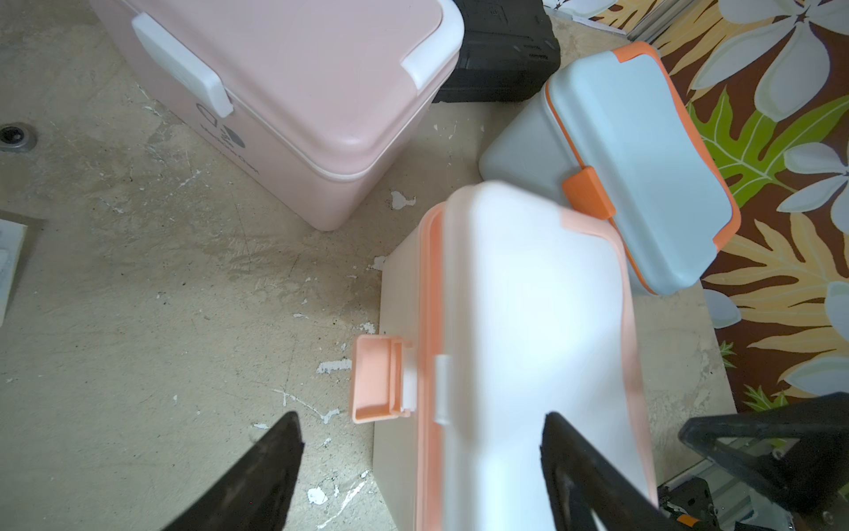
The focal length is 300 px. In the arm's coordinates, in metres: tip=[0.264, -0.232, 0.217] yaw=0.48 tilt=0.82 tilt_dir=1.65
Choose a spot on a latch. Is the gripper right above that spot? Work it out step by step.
Latch: at (376, 381)
Where the gripper would land: (368, 396)
Error right in the image ≈ 0.004 m
Error up in the image ≈ 0.007 m
Image right, in the arm's axes = (cos(yaw), sin(yaw)) = (cos(0.48), sin(0.48)) = (0.887, 0.462)
Image up, in the arm's axes = (-sin(yaw), cos(yaw)) = (-0.462, 0.887)
Move = error right × image right + error up × image up = 0.004 × (0.887, 0.462) + 0.007 × (-0.462, 0.887) = (0.000, 0.008) m
New position = tip + move = (0.264, -0.232) + (0.000, 0.008) = (0.264, -0.224) m
Length of the move = √(0.000² + 0.008²) = 0.008 m
Lined up (within 0.02 m)? 0.008 < 0.02, so yes
